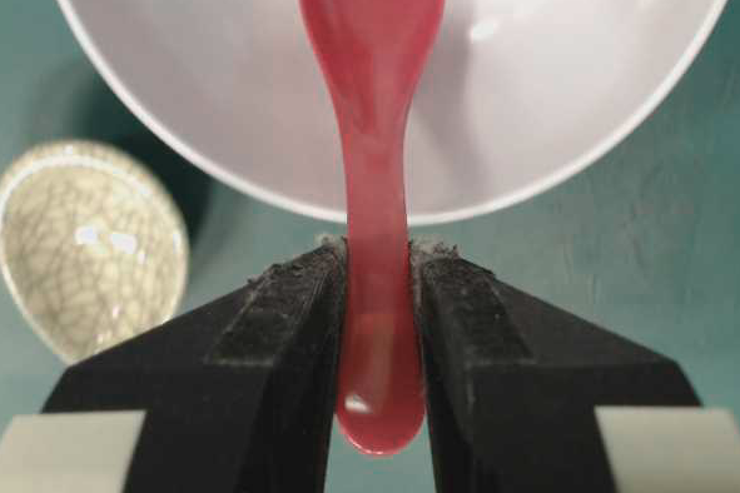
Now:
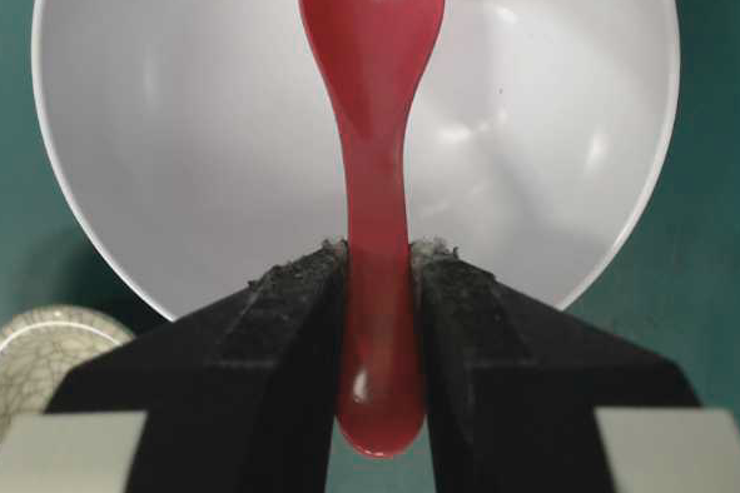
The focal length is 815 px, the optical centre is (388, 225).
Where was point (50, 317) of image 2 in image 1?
[61, 152]
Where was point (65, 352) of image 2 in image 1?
[79, 192]
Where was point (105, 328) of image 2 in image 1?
[120, 164]
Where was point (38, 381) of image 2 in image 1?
[52, 221]
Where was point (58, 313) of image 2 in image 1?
[69, 148]
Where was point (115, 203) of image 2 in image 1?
[121, 18]
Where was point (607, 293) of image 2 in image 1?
[653, 134]
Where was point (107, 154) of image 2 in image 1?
out of view
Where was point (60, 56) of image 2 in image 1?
out of view
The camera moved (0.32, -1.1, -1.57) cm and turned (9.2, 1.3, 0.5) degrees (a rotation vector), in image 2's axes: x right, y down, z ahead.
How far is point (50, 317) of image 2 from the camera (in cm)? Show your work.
Same point in image 1: (61, 152)
Lens distortion: small
Corrected for the turn = (61, 152) rotated by (-9.2, -1.3, -0.5) degrees = (40, 286)
Parallax in y = 286 - 317 = -31 px
Pixels from centre = 286 - 225 = 61 px
Depth = (focal length × move down - pixels from centre × move ahead) / parallax = (815 × (-1.1) - 61 × (-1.57)) / (-31) = (-896.5 - (-95.77)) / (-31) = -800.73 / (-31) = 25.8 cm
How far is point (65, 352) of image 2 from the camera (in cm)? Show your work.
Same point in image 1: (79, 192)
Lens distortion: small
Corrected for the turn = (79, 192) rotated by (-9.2, -1.3, -0.5) degrees = (56, 326)
Parallax in y = 326 - 352 = -26 px
Pixels from centre = 326 - 225 = 101 px
Depth = (focal length × move down - pixels from centre × move ahead) / parallax = (815 × (-1.1) - 101 × (-1.57)) / (-26) = (-896.5 - (-158.57)) / (-26) = -737.93 / (-26) = 28.4 cm
